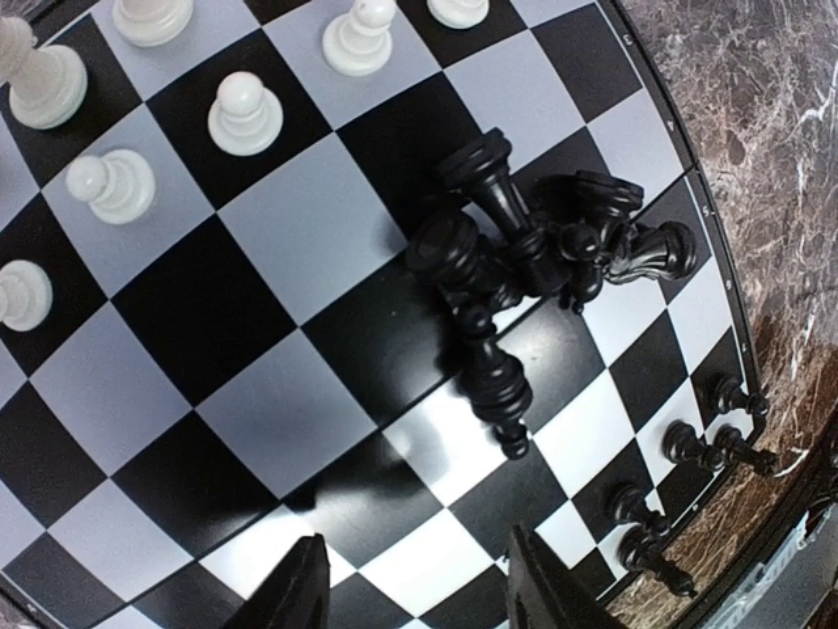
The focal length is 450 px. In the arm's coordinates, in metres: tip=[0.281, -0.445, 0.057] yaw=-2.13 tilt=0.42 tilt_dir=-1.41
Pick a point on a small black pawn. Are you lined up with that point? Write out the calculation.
Small black pawn: at (682, 444)
Going straight down, the gripper lands at: (392, 508)
Error right in the picture ~ 0.106 m
Error up in the picture ~ -0.001 m
Picture right, in the arm's axes = (cos(yaw), sin(yaw)) = (cos(-2.13), sin(-2.13)) = (-0.531, -0.848)
Picture up, in the arm's axes = (-sin(yaw), cos(yaw)) = (0.848, -0.531)
Move = error right * picture right + error up * picture up = 0.106 * (-0.531, -0.848) + (-0.001) * (0.848, -0.531) = (-0.057, -0.089) m
New position = tip + move = (0.281, -0.445) + (-0.057, -0.089) = (0.224, -0.534) m
Distance to move = sqrt((-0.057)**2 + (-0.089)**2) = 0.106 m
Lined up (within 0.02 m)? 0.106 >= 0.02, so no
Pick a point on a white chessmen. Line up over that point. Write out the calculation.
White chessmen: at (356, 38)
Going straight down, the gripper lands at: (392, 508)
Error right in the picture ~ -0.009 m
Error up in the picture ~ 0.114 m
Picture right, in the arm's axes = (cos(yaw), sin(yaw)) = (cos(-2.13), sin(-2.13)) = (-0.531, -0.848)
Picture up, in the arm's axes = (-sin(yaw), cos(yaw)) = (0.848, -0.531)
Move = error right * picture right + error up * picture up = -0.009 * (-0.531, -0.848) + 0.114 * (0.848, -0.531) = (0.101, -0.053) m
New position = tip + move = (0.281, -0.445) + (0.101, -0.053) = (0.382, -0.498) m
Distance to move = sqrt(0.101**2 + (-0.053)**2) = 0.114 m
Lined up to begin with (within 0.02 m)? 0.114 >= 0.02, so no
